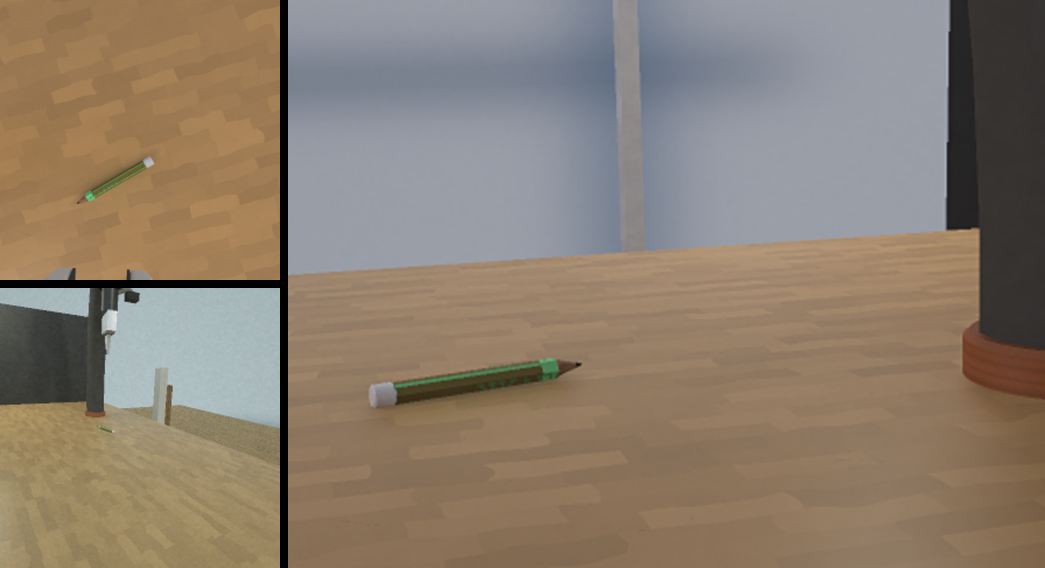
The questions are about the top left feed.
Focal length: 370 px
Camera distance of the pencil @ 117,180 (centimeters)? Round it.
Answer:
41 cm
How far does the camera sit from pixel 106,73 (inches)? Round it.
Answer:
16 in
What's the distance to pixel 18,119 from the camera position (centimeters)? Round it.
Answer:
41 cm
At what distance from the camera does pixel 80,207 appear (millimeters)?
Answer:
420 mm
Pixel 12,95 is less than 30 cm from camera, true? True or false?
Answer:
False
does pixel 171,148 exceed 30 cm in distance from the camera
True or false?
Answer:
True
